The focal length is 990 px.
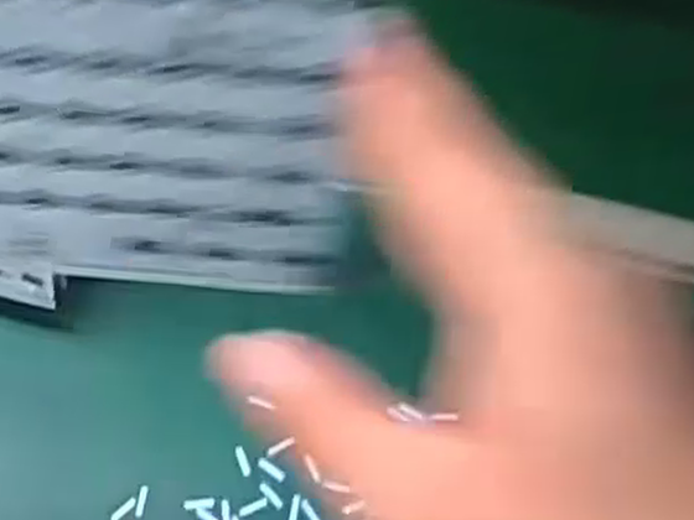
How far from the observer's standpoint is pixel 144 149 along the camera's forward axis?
275mm

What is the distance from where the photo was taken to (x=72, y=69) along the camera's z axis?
0.250m

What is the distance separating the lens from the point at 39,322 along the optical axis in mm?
507

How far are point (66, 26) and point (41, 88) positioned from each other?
23 millimetres

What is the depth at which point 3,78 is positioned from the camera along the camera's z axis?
25.1 cm

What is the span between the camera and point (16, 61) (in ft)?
0.808

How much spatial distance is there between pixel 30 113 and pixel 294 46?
0.248ft

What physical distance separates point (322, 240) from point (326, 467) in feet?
0.339

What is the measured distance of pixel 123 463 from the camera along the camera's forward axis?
1.563 ft

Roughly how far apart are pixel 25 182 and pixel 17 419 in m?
0.240

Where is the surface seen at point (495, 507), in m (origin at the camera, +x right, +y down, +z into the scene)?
(0.028, 0.050, 0.212)

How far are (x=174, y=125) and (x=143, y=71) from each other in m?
0.021

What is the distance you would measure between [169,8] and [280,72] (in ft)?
0.111

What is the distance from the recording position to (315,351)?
0.748 feet

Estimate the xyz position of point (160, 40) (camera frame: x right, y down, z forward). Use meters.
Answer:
(-0.048, -0.056, 0.245)

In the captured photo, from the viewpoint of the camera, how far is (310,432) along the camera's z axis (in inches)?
8.75

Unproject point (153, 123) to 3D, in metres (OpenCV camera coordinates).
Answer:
(-0.054, -0.038, 0.268)

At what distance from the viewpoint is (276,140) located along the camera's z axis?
276 mm
